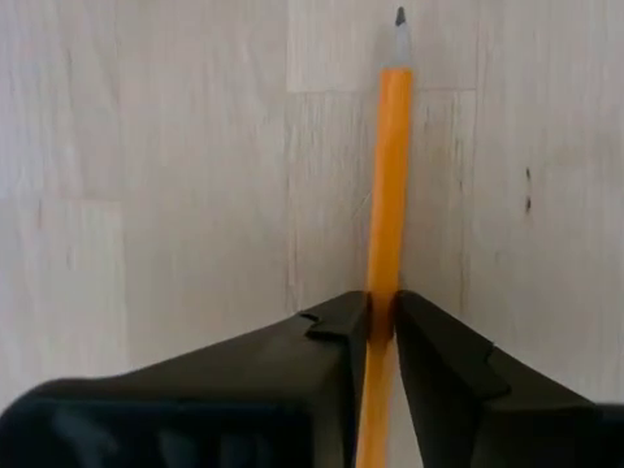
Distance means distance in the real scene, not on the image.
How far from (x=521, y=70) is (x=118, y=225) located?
10.6cm

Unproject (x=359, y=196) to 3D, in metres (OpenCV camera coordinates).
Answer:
(0.012, -0.009, 0.101)

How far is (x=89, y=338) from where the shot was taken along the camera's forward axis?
11.7cm

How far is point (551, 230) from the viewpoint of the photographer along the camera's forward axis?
0.10 m

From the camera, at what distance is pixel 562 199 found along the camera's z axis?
0.09m

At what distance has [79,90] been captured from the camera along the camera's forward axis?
0.11 metres

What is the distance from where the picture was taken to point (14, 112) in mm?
114

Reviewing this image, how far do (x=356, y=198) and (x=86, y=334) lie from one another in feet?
0.27

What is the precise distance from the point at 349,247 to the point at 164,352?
5.8 centimetres

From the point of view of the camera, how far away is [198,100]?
105 millimetres

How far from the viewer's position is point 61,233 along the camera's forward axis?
115 mm

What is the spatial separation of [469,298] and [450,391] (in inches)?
1.44

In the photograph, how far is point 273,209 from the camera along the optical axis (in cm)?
10.5

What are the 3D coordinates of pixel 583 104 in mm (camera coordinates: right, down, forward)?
(60, -29, 91)

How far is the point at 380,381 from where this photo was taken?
10.3cm

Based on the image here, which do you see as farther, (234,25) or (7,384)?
(7,384)

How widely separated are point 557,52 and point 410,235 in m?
0.05

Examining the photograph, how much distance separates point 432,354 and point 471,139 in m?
0.05

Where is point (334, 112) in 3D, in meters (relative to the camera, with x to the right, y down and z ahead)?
(0.006, -0.029, 0.100)

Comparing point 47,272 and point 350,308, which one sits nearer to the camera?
point 350,308
